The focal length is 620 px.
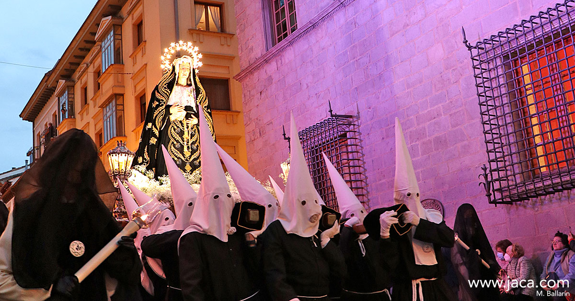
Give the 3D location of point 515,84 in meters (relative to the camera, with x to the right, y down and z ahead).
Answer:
(2.94, -0.85, 7.96)

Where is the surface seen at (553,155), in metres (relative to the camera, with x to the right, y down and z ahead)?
(3.22, 0.06, 7.49)

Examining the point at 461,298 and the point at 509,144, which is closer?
the point at 461,298

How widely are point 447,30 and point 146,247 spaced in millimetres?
5592

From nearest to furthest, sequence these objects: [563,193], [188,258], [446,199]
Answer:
[188,258] → [563,193] → [446,199]

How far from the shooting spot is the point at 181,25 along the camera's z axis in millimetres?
17750

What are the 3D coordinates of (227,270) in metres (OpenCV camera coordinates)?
(-0.46, 0.91, 4.73)

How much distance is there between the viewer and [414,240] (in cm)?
528

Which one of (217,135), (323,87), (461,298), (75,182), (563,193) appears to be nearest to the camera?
(75,182)

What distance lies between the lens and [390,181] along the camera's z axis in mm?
9688

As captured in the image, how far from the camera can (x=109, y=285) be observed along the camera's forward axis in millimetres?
3512

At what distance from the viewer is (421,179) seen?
9.14m

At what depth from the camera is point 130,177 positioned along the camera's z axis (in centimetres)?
1059

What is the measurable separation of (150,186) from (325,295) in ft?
18.7

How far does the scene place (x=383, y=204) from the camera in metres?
9.78

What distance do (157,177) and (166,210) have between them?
5.62m

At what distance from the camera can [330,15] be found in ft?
37.0

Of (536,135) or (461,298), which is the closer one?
(461,298)

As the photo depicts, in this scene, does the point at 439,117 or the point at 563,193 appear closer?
the point at 563,193

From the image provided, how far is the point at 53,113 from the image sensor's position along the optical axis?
28.3 meters

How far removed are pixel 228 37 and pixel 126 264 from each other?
50.8ft

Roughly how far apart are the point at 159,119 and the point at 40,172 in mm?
9430

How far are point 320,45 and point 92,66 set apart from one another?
566 inches
